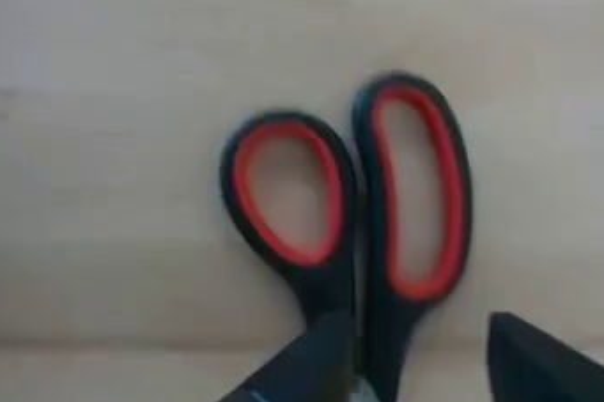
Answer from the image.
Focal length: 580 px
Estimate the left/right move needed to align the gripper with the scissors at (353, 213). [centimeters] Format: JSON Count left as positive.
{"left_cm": 1.5}

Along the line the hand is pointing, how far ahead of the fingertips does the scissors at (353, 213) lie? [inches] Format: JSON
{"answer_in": 2.6}

